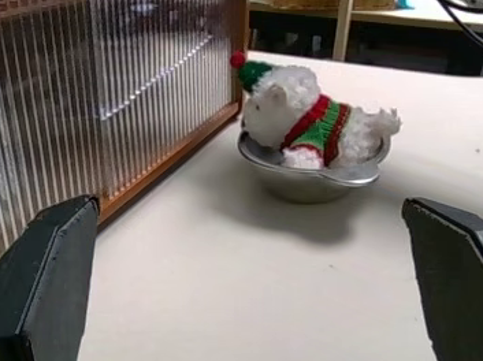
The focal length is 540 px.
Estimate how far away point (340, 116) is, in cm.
43.6
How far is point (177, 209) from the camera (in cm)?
40.9
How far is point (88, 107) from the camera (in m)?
0.352
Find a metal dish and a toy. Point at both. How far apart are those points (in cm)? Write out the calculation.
Metal dish: pixel (304, 186), depth: about 40.4 cm
Toy: pixel (319, 131), depth: about 42.8 cm
Difference across the image: about 4.7 cm
Depth difference = 42.8 - 40.4 = 2.4 cm
Straight-line distance = sqrt(difference across the image^2 + depth difference^2) = sqrt(4.7^2 + 2.4^2) = 5.3 cm
